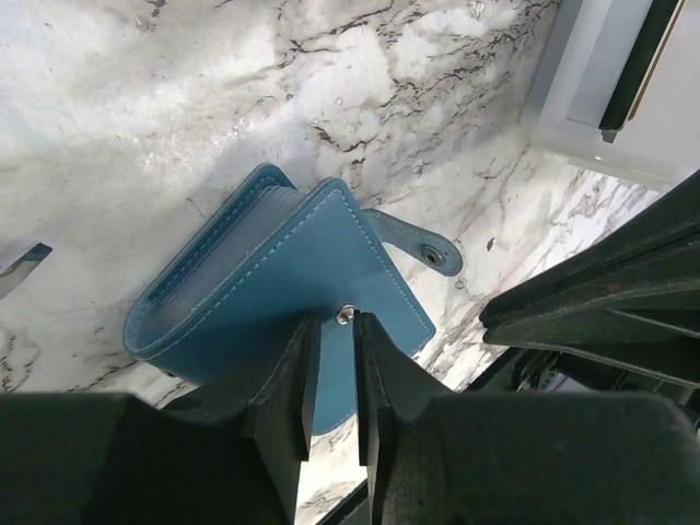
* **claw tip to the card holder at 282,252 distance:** 3.6 cm
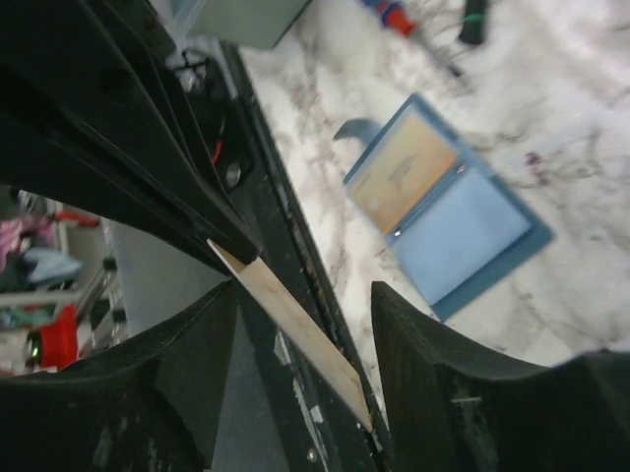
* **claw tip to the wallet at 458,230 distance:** 17.6 cm
